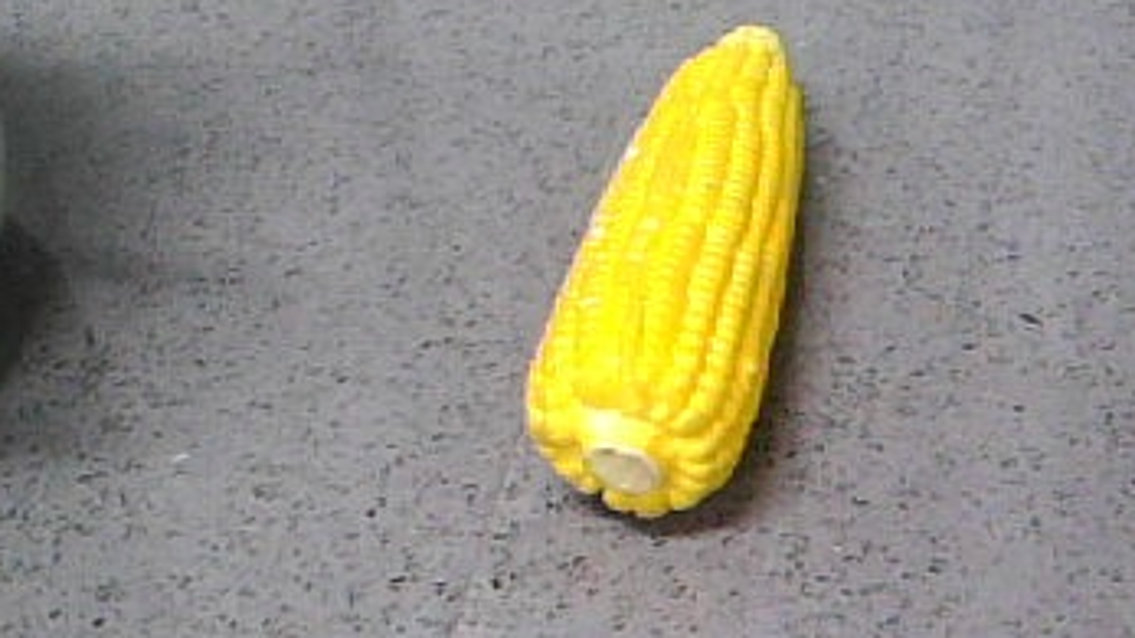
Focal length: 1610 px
| the corn grip opening | 0.048 metres |
| camera range to the corn | 0.344 metres |
